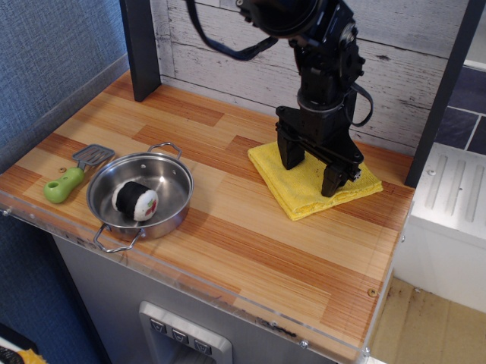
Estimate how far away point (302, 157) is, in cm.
49.3
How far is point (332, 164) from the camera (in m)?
0.429
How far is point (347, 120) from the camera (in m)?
0.427
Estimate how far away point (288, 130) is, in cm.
45.5
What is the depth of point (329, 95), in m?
0.377
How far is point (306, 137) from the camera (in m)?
0.428
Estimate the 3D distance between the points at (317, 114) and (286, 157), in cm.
9.0
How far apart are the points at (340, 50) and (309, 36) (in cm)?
4.5
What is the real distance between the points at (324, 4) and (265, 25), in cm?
3.7
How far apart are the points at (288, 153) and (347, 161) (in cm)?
7.6
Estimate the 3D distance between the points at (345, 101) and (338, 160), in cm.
5.3
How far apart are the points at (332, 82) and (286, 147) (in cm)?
10.5
